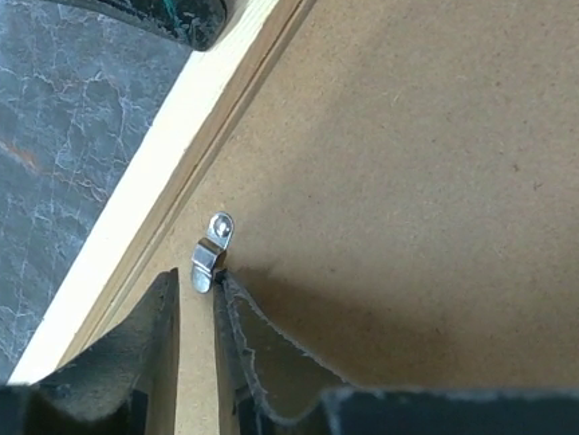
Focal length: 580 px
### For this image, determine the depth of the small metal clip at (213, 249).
0.151 metres.

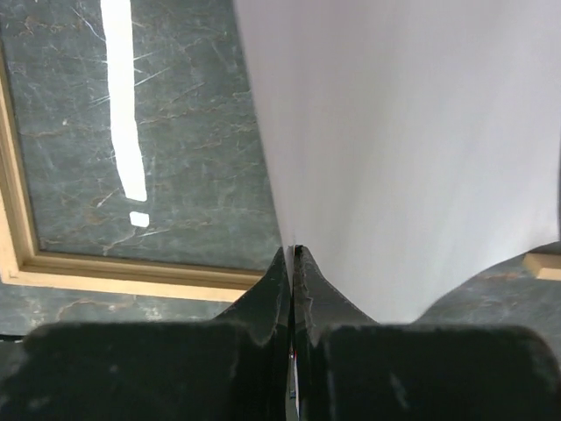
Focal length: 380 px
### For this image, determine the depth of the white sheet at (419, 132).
0.273 metres.

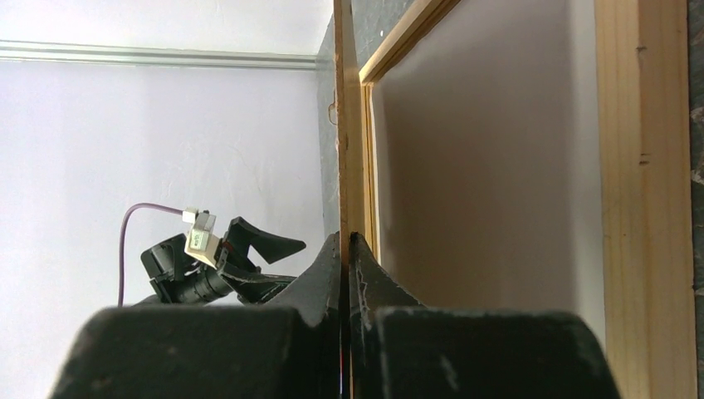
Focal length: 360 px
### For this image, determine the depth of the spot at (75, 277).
0.794 metres.

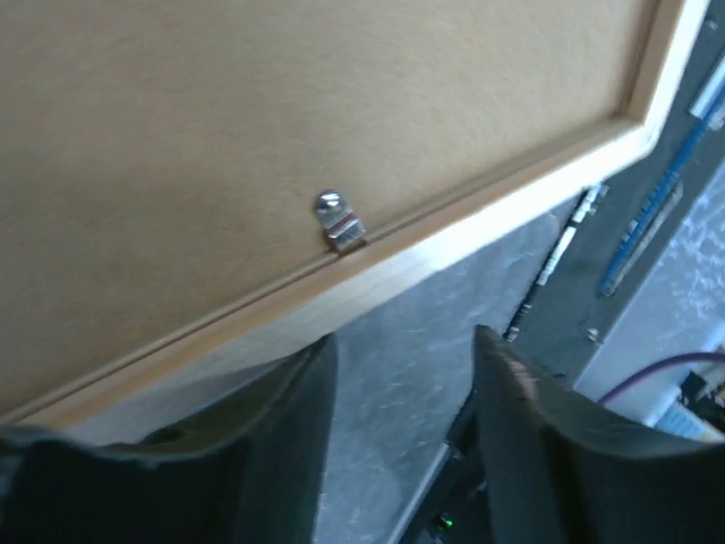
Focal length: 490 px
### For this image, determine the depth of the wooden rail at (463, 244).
0.142 metres.

